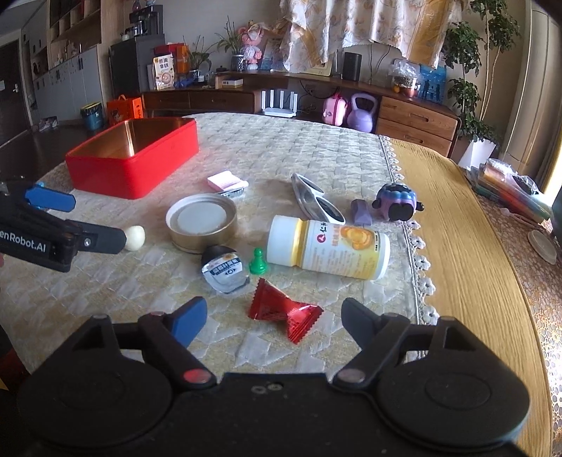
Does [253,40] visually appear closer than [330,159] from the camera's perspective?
No

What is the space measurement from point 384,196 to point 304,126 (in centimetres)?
35.6

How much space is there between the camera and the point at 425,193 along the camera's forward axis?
1.214 ft

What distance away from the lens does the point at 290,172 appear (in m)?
0.387

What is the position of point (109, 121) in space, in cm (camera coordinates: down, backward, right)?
(-117.8, -201.9, -164.7)

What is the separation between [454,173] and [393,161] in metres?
0.154

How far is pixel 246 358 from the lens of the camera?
174mm

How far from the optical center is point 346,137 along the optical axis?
1.726ft

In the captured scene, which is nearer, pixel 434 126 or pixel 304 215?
pixel 304 215

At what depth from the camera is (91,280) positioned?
214mm

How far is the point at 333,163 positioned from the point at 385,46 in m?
1.614

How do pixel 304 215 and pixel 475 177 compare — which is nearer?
pixel 304 215

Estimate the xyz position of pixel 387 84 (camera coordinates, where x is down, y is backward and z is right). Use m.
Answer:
(-1.080, -1.464, 0.776)

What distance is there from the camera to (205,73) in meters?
1.863

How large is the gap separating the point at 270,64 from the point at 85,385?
2.089 metres

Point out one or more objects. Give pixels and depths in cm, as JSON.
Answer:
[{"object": "ball", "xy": [135, 237], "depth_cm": 23.8}, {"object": "red foil candy wrapper", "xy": [285, 313], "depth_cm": 18.2}, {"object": "green pawn", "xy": [258, 262], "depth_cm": 23.1}, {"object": "purple toy", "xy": [397, 202], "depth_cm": 27.3}, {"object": "small black-capped bottle", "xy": [225, 269], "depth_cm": 21.7}, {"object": "white pill bottle", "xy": [327, 246], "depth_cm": 21.0}]

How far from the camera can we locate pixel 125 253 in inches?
9.67

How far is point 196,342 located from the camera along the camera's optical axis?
18.0 centimetres
